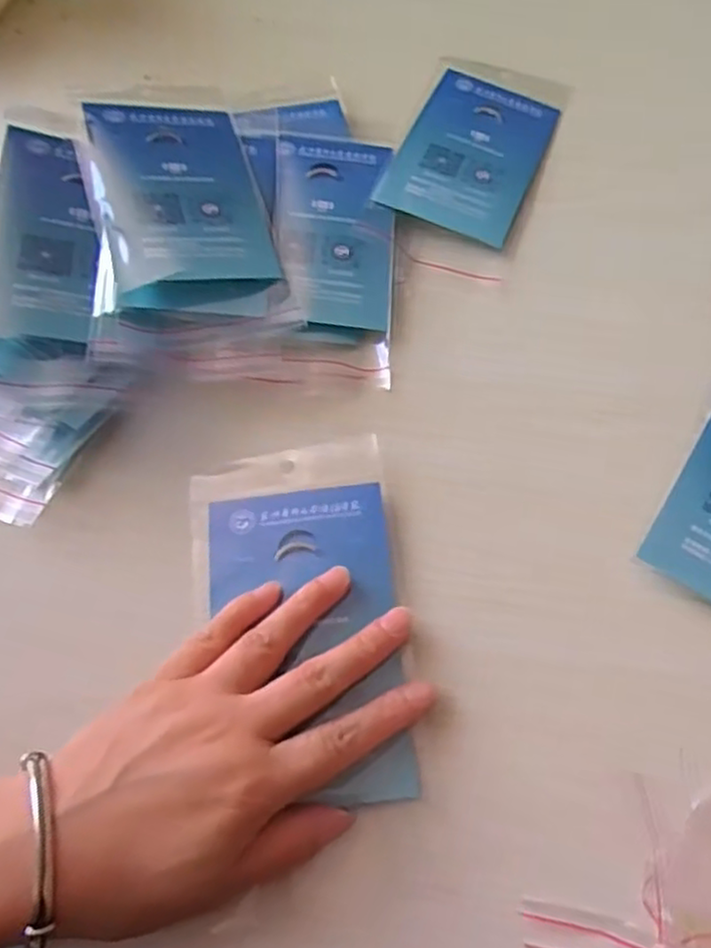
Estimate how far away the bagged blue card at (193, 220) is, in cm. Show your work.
Opposite edges: (181, 100), (181, 312)
True size ≈ 11.7 cm
Size in the image = 312 − 100 = 212 px
Focal length ≈ 710 px
Depth = focal length × true size ÷ size in the image = 710 × 11.7 ÷ 212 = 39.2 cm
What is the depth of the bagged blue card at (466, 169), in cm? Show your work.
Opposite edges: (496, 84), (434, 225)
True size ≈ 9.6 cm
Size in the image = √((496 − 434)² + (225 − 84)²) = 154 px
Depth = focal length × true size ÷ size in the image = 710 × 9.6 ÷ 154 = 44.3 cm
